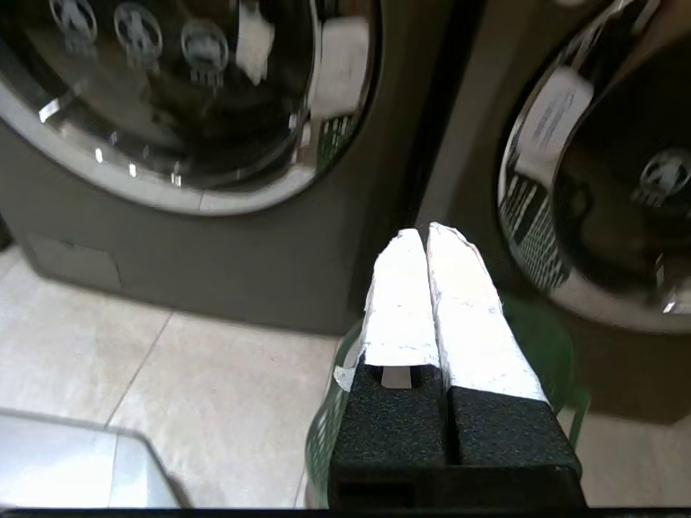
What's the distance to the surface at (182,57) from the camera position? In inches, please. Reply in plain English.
From the lens, the surface at (182,57) is about 22.4in away.
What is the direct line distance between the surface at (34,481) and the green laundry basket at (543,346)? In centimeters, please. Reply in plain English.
The vector from the surface at (34,481) to the green laundry basket at (543,346) has a length of 64.3cm.
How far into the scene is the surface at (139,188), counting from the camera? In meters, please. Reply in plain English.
From the lens, the surface at (139,188) is about 0.707m away.
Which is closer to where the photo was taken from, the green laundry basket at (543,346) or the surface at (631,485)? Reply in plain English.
For the green laundry basket at (543,346) versus the surface at (631,485), closer to the camera is the green laundry basket at (543,346).
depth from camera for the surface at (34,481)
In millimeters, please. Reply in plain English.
From the lens, the surface at (34,481) is about 513mm away.
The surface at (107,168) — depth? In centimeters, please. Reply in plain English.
From the viewpoint of this photo, the surface at (107,168) is 69.5cm away.
